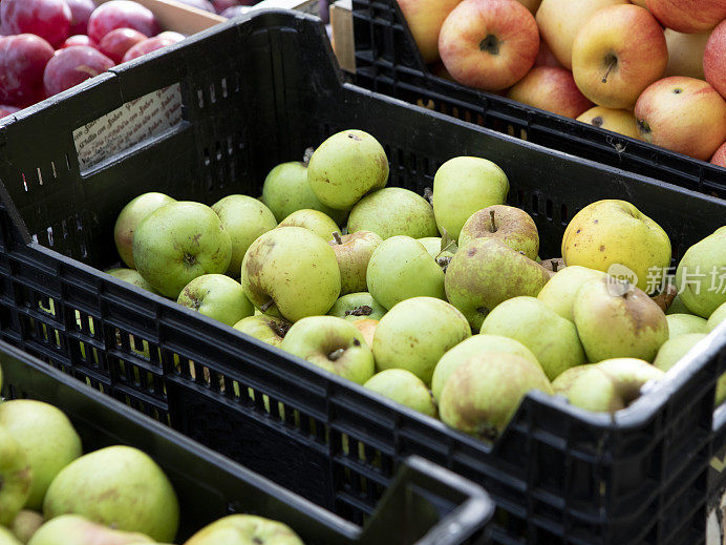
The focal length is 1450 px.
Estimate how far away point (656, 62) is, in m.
1.14
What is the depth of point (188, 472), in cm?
80.4
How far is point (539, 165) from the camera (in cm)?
106.8
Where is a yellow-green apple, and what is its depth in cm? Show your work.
Pixel: (116, 493)
Endpoints: (54, 480), (178, 507)
Size in pixels = √((178 - 54)² + (507 - 480)²) = 127 px
Real size ≈ 7.0 cm
Depth = focal length · real size / size in pixels = 1450 · 7.0 / 127 = 79.9 cm
